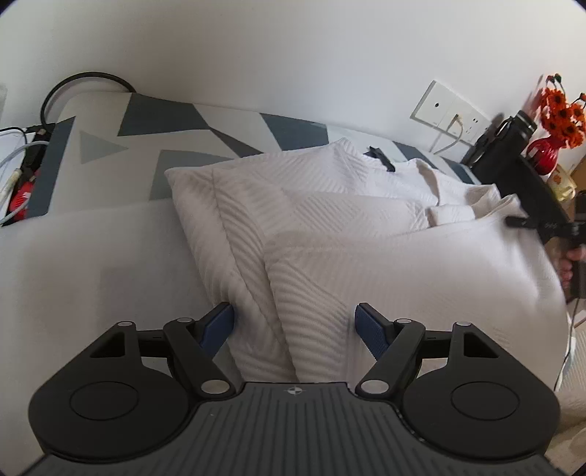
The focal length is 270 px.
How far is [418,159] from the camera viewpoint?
0.415 metres

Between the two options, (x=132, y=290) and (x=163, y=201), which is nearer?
(x=132, y=290)

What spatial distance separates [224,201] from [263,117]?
205 mm

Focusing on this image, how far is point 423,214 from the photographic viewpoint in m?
0.292

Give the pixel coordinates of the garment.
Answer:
[384, 263]

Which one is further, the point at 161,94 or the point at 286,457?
the point at 161,94

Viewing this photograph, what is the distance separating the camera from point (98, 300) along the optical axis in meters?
0.141

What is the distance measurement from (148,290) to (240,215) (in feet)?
0.267

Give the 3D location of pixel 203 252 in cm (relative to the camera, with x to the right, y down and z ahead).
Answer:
(-5.6, 0.6, 16.4)

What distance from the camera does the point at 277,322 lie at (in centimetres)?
13.7

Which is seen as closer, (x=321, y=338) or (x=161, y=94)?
(x=321, y=338)

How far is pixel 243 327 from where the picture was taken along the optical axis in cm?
13.8

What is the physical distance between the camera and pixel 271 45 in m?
0.269

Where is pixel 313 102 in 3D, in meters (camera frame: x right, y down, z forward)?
(0.029, -0.211, 0.372)

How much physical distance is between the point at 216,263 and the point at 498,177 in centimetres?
75.2

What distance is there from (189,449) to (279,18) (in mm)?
368

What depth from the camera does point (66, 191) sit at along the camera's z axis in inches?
6.86

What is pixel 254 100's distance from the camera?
32.8 cm
